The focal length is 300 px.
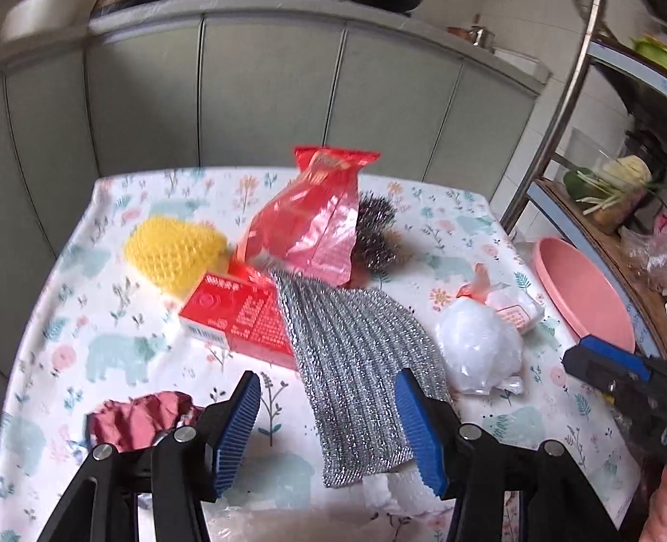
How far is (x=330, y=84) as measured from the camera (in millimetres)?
765

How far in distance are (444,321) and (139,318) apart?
21.4 centimetres

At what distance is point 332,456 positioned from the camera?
0.431 feet

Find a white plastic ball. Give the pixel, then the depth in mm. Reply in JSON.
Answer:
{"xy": [478, 345], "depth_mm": 165}

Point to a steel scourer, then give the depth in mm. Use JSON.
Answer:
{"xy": [378, 236], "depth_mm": 237}

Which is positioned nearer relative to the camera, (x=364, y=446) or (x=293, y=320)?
(x=364, y=446)

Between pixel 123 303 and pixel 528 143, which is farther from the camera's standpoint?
pixel 528 143

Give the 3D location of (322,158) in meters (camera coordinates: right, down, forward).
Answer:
(-0.007, -0.080, 0.204)

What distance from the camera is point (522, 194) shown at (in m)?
0.58

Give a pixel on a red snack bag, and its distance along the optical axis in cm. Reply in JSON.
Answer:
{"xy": [308, 224], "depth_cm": 23.3}

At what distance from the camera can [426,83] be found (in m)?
0.79

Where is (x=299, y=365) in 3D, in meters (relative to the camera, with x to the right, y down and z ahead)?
(-0.018, 0.049, 0.150)

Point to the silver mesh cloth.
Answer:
[356,360]

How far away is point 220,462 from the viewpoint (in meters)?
0.06

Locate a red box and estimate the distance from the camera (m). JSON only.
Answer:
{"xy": [240, 316], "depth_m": 0.169}

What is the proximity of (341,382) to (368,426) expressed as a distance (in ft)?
0.09

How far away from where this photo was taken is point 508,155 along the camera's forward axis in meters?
1.01

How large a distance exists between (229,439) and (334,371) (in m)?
0.09

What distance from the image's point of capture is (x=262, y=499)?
116 millimetres

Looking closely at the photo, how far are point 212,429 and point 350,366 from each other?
94 mm

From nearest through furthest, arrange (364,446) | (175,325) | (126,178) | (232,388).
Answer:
(364,446), (232,388), (175,325), (126,178)

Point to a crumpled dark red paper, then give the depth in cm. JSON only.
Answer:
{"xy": [138, 420], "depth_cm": 9.5}

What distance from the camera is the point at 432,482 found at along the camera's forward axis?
63 mm
